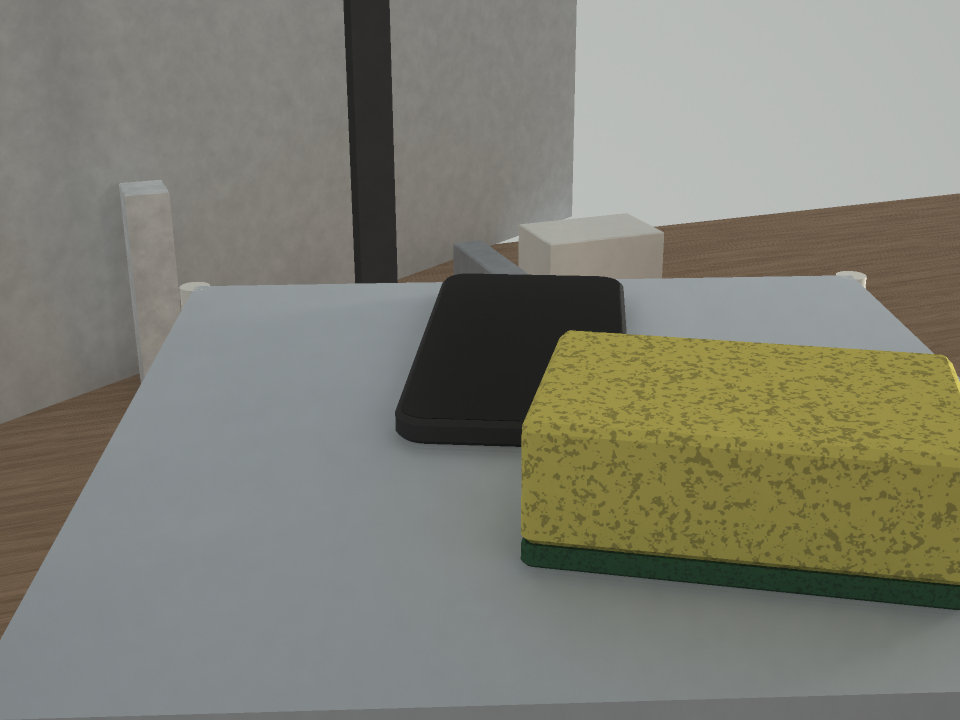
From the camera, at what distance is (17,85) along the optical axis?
145.94 inches

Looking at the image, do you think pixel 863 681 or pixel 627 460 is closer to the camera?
pixel 863 681

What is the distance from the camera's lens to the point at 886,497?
0.28 meters

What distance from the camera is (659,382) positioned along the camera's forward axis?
0.32 meters

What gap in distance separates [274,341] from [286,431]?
80 millimetres

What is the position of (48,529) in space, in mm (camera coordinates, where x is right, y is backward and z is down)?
(-1121, -3283, 440)

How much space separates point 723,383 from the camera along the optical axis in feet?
1.04

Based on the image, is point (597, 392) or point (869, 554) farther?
point (597, 392)

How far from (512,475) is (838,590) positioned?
0.10 m

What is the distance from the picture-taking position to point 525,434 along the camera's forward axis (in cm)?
29.6

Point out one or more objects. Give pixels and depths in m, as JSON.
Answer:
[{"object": "phone", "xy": [496, 352], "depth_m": 0.423}]

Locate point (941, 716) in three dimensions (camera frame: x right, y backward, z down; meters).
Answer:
(0.096, -0.263, 0.074)

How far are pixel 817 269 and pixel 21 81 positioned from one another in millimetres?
3274

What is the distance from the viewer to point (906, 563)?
28.7 cm

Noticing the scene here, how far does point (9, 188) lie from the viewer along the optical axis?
12.335 feet

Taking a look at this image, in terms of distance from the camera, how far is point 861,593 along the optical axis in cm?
29.2

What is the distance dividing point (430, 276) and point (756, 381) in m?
5.02
